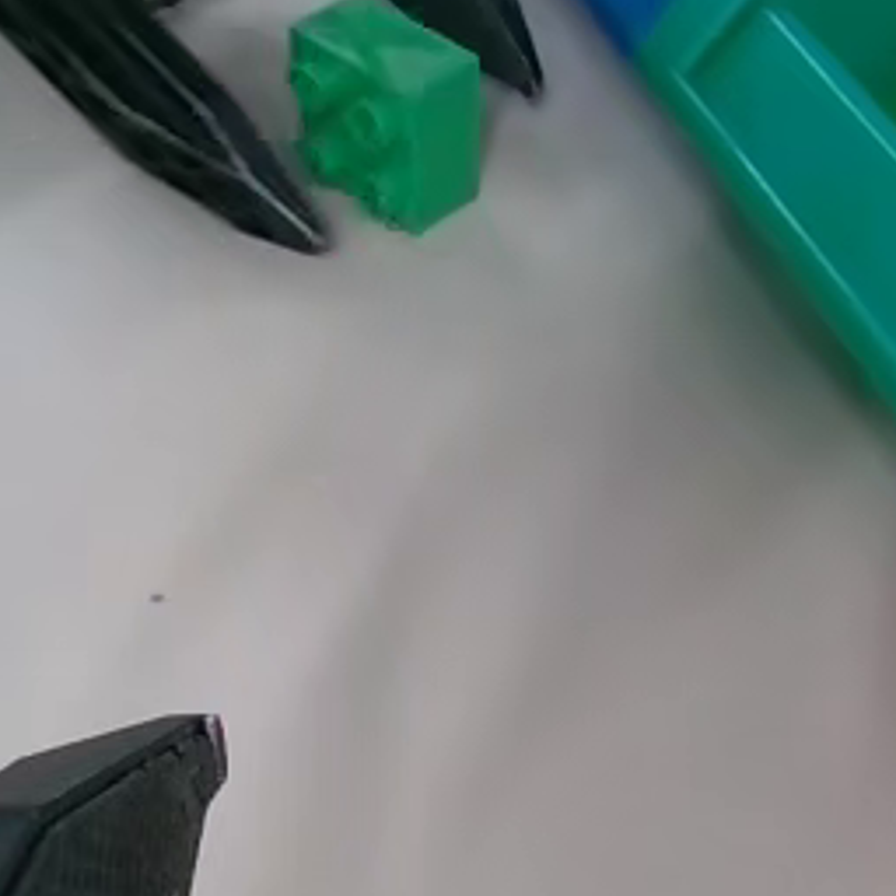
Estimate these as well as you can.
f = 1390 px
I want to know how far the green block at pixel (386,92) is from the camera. 24.1 cm
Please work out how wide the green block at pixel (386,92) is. 3.3 cm
